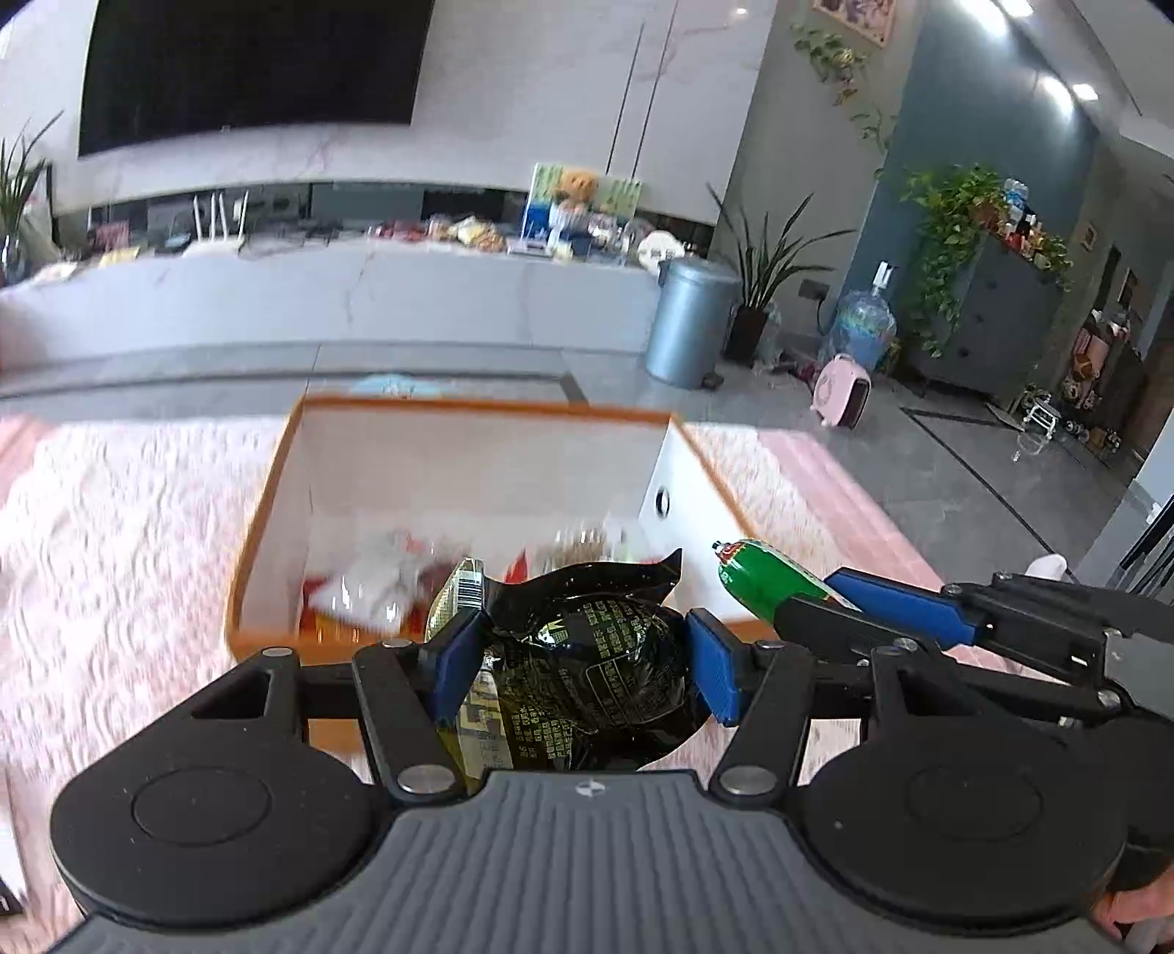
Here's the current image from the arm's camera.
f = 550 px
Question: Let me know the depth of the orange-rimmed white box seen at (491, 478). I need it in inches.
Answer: The depth is 16.8 inches.

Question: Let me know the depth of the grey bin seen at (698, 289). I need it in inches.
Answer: The depth is 60.9 inches.

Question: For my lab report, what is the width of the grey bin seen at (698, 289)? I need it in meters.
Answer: I'd put it at 0.230 meters.

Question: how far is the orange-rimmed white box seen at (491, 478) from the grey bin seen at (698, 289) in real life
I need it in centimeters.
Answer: 133.3 centimeters

